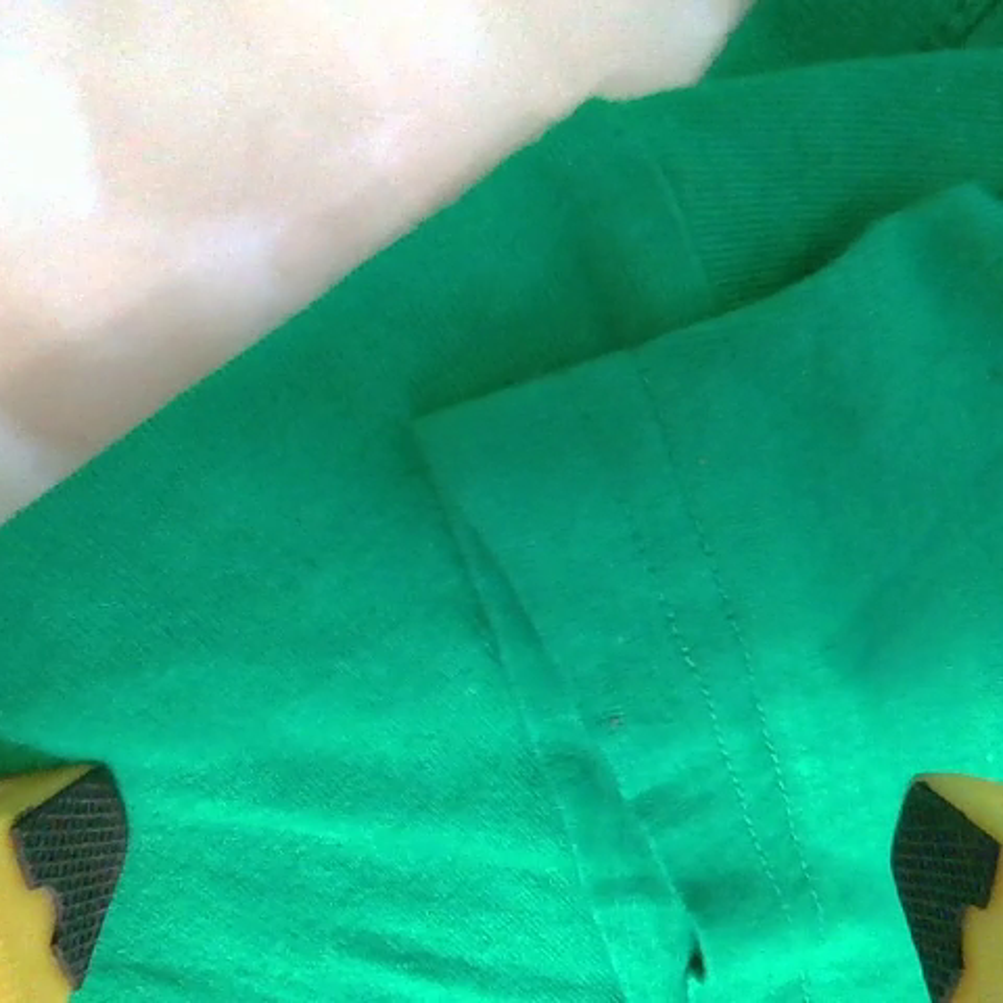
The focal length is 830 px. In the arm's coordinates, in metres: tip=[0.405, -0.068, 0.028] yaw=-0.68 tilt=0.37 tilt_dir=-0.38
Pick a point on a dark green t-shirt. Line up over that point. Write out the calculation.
Dark green t-shirt: at (517, 638)
Spot straight below the gripper: (484, 774)
Offset right in the picture ≈ 0.003 m
Offset up in the picture ≈ 0.018 m
Picture right, in the arm's axes = (cos(yaw), sin(yaw)) = (cos(-0.68), sin(-0.68)) = (0.778, -0.629)
Picture up, in the arm's axes = (-sin(yaw), cos(yaw)) = (0.629, 0.778)
Move = offset right × picture right + offset up × picture up = 0.003 × (0.778, -0.629) + 0.018 × (0.629, 0.778) = (0.014, 0.012) m
Goal = tip + move = (0.405, -0.068) + (0.014, 0.012) = (0.419, -0.056) m
Distance to move = √(0.014² + 0.012²) = 0.018 m
Lined up already (within 0.02 m)? 0.018 < 0.02, so yes
